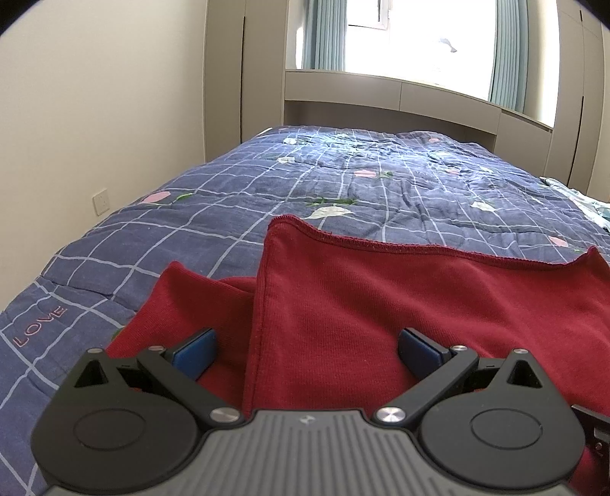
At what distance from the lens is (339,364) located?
0.129m

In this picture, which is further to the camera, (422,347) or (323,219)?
(323,219)

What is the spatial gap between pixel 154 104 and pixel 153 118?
3.07 inches

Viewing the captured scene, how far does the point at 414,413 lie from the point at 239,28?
1.975 metres

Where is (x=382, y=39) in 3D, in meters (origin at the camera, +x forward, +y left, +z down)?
(1.608, -0.571, -1.725)

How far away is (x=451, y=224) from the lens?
0.340 m

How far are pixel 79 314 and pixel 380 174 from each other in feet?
1.650

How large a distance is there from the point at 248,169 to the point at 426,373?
1.469 ft

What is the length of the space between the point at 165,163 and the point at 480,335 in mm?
1591

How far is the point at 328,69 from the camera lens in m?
1.696

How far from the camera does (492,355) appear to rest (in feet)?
0.436

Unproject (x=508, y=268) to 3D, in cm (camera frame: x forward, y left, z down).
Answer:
(21.6, -18.6, 0.4)

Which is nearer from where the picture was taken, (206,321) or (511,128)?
(206,321)

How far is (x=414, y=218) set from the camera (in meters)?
0.340

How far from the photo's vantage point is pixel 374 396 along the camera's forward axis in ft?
0.377

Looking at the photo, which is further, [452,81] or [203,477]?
[452,81]

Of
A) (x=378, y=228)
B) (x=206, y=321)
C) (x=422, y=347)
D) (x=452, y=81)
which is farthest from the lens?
(x=452, y=81)

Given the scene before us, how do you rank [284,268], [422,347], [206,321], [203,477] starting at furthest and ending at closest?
[284,268] → [206,321] → [422,347] → [203,477]

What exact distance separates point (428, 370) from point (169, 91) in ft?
5.462

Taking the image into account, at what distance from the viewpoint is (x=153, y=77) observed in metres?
1.025

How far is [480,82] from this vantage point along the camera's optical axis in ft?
5.203

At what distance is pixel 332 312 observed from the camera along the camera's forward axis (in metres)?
0.161

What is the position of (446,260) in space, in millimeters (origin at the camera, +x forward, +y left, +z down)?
(208, -111, -3)
